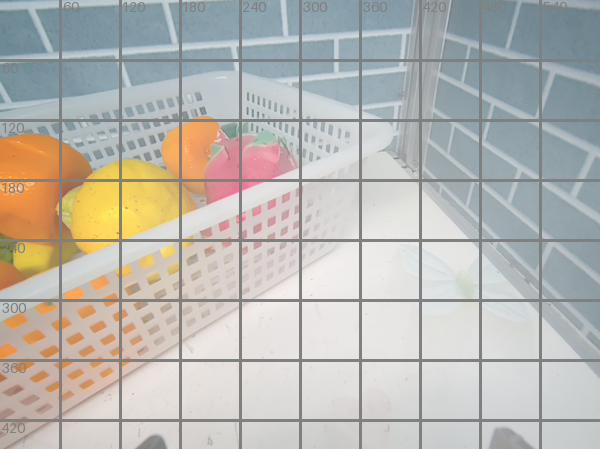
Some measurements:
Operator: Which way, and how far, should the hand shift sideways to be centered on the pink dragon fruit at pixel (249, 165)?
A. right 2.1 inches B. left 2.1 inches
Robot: B
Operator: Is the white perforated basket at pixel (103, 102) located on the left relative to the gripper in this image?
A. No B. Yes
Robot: B
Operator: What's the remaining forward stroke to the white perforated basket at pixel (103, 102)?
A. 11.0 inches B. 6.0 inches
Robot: A
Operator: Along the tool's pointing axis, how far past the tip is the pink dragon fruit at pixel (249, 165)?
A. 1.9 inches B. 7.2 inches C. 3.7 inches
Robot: B
